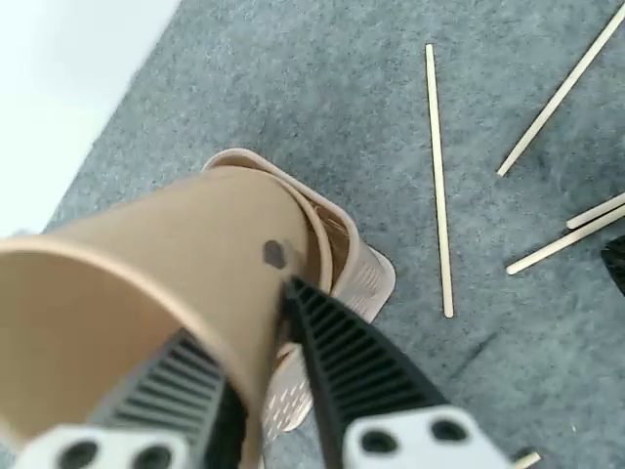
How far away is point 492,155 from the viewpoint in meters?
0.301

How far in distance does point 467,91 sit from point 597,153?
93 mm

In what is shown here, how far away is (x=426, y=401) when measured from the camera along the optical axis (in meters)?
0.083

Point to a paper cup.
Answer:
(147, 275)

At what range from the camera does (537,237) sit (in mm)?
285

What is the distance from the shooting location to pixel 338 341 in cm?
10.1

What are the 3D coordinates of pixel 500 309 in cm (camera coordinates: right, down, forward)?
(12.2, 4.7, 28.4)

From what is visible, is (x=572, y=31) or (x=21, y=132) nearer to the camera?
(x=572, y=31)

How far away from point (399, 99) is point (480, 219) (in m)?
0.106

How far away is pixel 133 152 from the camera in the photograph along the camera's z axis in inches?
15.35

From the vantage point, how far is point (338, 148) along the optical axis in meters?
0.334

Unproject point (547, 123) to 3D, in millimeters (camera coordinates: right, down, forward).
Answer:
(156, -74, 293)

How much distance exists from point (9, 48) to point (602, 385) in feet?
1.480

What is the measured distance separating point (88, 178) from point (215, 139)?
0.129 meters

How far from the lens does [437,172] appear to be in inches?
12.16

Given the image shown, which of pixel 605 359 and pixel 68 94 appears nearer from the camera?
pixel 605 359

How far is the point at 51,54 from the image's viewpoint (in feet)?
1.113
